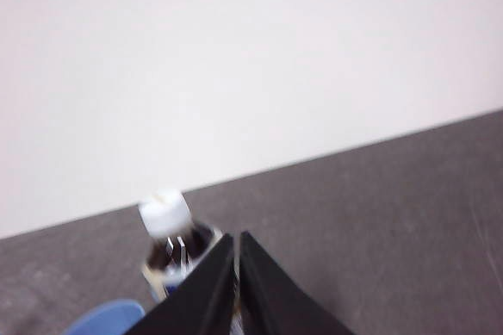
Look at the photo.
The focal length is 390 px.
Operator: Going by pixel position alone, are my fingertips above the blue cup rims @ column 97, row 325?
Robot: yep
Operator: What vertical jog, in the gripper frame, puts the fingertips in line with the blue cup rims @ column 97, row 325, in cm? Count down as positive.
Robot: 18.9
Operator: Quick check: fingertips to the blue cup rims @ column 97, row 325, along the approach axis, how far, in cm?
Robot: 15.6
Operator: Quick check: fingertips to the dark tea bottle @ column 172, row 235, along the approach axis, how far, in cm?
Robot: 11.4
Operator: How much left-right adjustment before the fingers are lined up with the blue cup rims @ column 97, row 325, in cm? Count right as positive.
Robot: -11.9
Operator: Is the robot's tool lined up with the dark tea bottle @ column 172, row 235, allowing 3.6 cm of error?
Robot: nope
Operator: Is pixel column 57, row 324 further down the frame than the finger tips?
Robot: yep
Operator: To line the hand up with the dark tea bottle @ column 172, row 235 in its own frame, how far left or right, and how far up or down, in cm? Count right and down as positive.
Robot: -4.1, 7.1
